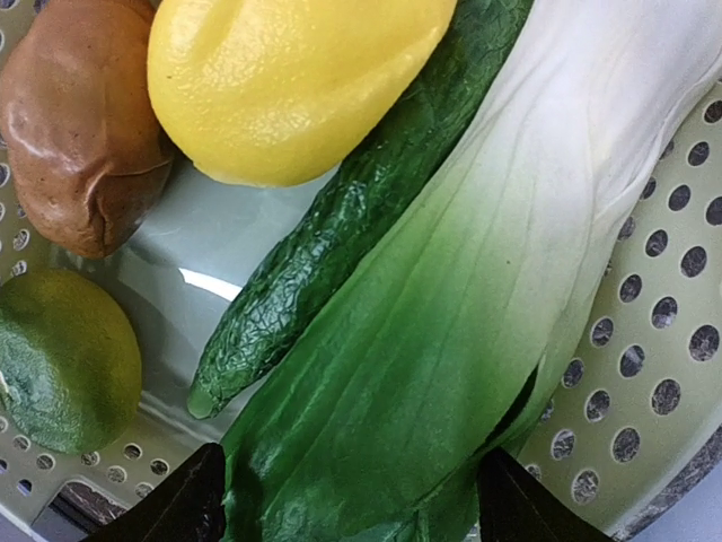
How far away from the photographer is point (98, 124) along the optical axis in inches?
2.88

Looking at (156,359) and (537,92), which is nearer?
(537,92)

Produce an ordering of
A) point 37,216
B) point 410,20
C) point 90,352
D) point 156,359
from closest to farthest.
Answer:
point 410,20, point 37,216, point 90,352, point 156,359

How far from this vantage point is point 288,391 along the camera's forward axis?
0.086 m

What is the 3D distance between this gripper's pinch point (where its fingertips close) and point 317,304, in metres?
0.045

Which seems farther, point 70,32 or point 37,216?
point 37,216

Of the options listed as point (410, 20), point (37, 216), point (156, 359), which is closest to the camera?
point (410, 20)

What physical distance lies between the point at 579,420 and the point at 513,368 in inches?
1.52

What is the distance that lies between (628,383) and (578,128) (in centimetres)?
6.2

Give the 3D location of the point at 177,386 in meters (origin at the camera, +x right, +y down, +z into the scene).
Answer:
(-0.076, 0.051, 0.154)

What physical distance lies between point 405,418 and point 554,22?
0.301 ft

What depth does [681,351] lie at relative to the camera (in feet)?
0.210

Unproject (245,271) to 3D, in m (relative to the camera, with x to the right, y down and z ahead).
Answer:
(-0.037, 0.000, 0.134)

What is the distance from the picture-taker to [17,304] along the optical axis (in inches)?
3.90

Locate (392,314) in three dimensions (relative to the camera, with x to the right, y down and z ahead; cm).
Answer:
(0.8, 0.8, 7.6)

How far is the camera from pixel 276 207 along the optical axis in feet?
0.414

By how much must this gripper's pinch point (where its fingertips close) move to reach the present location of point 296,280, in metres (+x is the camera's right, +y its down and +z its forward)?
(-0.015, -0.049, 0.012)

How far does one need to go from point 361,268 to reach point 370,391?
0.028m

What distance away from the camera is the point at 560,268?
7.0cm

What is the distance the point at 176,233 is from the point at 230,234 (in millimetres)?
22

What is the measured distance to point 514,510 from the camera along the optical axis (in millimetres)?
68

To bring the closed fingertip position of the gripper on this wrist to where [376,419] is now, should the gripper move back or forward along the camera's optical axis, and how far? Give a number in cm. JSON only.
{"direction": "back", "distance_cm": 2.0}

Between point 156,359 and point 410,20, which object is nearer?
point 410,20

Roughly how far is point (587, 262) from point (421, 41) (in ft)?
0.184

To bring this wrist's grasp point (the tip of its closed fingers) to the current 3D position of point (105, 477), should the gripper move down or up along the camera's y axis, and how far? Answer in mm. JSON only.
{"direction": "down", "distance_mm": 37}

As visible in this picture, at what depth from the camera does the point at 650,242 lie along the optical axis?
0.082 m

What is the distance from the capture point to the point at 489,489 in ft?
0.268
